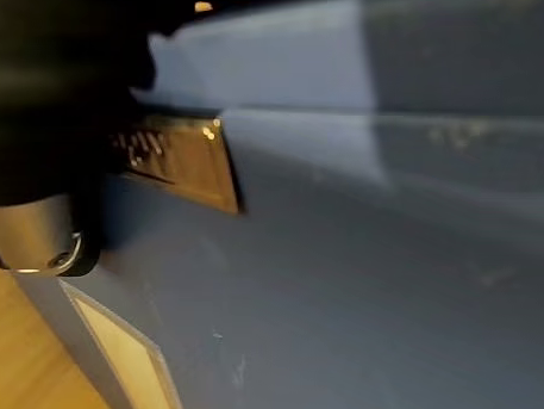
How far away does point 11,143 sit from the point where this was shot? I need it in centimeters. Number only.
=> 7.0
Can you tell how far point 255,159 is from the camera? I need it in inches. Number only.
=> 2.5
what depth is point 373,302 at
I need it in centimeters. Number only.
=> 6.8
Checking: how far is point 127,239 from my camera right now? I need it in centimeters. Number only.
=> 10.7
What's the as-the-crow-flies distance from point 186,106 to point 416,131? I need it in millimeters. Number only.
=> 38
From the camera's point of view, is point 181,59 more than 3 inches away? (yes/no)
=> no
